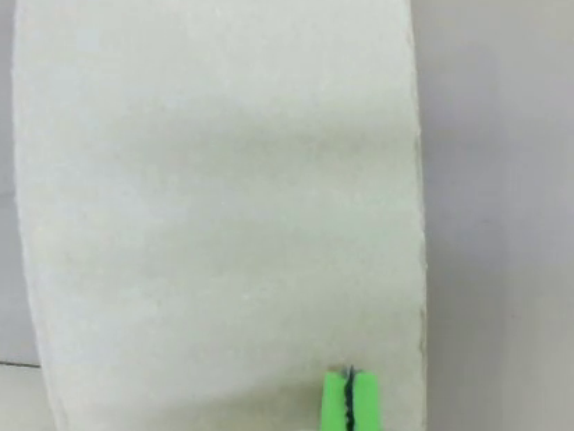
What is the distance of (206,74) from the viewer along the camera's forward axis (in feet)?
0.43

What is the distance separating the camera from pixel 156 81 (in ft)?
0.43

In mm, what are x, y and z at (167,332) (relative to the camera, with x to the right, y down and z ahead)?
(-34, 32, 134)

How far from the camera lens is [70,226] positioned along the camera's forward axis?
13.7 cm

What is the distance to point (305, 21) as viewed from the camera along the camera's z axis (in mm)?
132

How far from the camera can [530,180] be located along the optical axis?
0.22 metres

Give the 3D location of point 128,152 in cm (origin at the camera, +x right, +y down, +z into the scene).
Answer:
(-4.3, -1.8, 13.2)

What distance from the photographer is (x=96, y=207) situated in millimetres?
133

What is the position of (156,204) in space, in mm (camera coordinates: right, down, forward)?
(-36, -3, 133)

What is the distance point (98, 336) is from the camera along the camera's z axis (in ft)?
0.45

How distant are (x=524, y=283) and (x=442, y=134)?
0.272 feet

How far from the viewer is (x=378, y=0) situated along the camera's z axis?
5.19 inches

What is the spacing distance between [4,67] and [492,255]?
27.7 centimetres

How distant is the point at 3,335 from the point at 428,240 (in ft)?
0.79

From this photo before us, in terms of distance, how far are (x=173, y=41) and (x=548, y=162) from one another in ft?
0.59

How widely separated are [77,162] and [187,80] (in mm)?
39

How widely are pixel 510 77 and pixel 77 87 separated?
18.8cm

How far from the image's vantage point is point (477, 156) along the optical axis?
8.67 inches
